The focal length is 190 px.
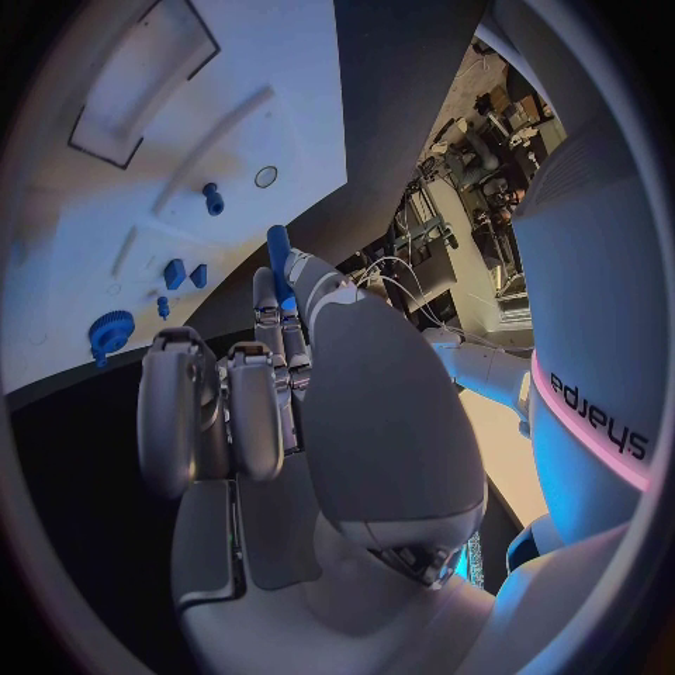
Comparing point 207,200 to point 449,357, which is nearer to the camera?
point 207,200

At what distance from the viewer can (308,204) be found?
0.226 metres

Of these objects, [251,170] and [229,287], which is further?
[229,287]

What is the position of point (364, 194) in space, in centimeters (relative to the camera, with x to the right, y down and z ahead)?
(5.6, -19.7, 29.0)

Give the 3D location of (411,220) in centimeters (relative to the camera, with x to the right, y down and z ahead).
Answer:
(72.0, -85.7, 152.0)

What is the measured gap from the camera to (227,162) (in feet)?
0.328

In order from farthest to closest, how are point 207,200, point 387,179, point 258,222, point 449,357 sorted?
point 449,357, point 387,179, point 258,222, point 207,200

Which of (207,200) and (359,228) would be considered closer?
(207,200)

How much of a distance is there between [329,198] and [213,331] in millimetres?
388

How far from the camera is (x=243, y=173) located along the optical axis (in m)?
0.119

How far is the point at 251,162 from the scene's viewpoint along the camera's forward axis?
0.114m

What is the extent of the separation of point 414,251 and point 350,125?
137.4 cm

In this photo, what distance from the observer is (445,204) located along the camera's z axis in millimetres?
2309

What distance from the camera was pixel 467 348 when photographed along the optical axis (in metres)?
0.377

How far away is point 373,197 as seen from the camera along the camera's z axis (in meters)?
0.316

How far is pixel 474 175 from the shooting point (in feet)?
5.037

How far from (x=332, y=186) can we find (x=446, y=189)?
3.132 metres

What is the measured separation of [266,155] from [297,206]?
0.098 meters

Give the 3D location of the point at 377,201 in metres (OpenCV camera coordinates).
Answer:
(0.091, -0.220, 0.341)

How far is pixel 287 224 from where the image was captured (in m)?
0.238

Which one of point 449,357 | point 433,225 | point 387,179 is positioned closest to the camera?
point 387,179

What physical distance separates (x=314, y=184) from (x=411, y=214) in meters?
1.666

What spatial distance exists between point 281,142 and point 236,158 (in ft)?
0.123
